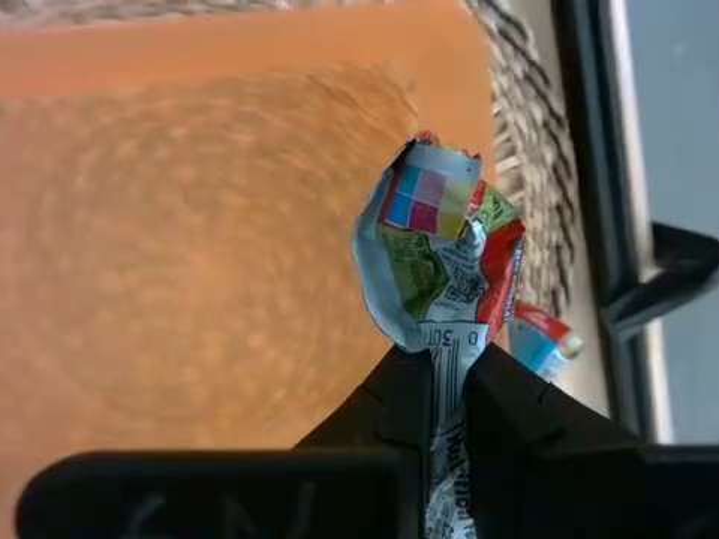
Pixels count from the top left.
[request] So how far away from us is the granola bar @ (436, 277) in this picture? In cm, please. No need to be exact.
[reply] 8 centimetres
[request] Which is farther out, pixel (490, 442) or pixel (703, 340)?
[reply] Pixel (703, 340)
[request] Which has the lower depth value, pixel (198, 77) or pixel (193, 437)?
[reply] Pixel (198, 77)
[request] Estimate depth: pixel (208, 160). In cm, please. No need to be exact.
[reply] 22 centimetres
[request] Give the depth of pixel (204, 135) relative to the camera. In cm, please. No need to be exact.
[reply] 22 centimetres
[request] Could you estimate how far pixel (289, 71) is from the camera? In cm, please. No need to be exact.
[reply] 22 centimetres
